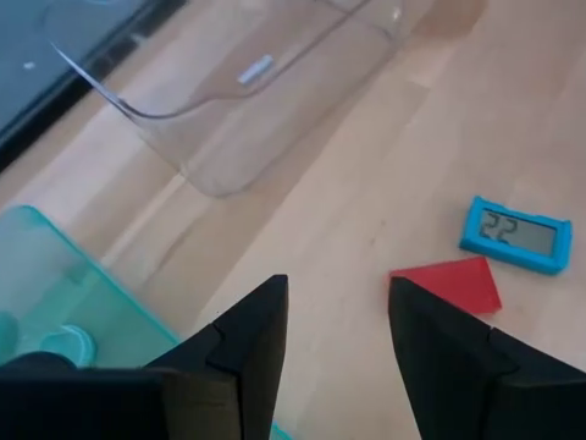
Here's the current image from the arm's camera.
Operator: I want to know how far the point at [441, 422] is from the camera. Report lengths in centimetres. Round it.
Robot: 7 cm, roughly.
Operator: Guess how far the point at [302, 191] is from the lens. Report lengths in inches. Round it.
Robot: Estimated at 12 in.
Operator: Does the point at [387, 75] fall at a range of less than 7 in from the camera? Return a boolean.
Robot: False
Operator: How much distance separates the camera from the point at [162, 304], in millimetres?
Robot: About 280 mm.
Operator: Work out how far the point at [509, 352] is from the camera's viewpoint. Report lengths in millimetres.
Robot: It's roughly 64 mm from the lens.
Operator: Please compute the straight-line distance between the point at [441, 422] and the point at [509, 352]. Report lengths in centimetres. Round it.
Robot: Just about 2 cm.
